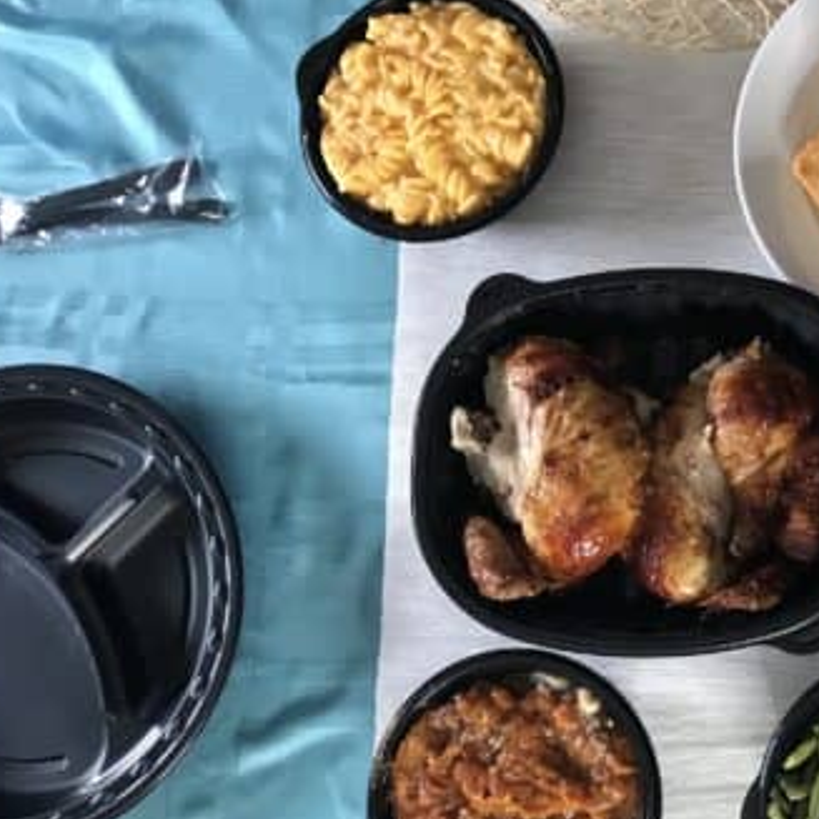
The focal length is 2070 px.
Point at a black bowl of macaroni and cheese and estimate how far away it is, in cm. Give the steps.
Location: (429, 111)
Edges: (316, 184), (547, 38)
Size in the image = sqrt((547 - 316)^2 + (184 - 38)^2) = 273 px
Real size ≈ 14.9 cm
Distance from the camera = focal length * real size / size in the image = 2070 * 14.9 / 273 = 113.0 cm
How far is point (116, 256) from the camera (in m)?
1.207
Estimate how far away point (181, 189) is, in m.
1.205
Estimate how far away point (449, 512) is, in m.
1.038
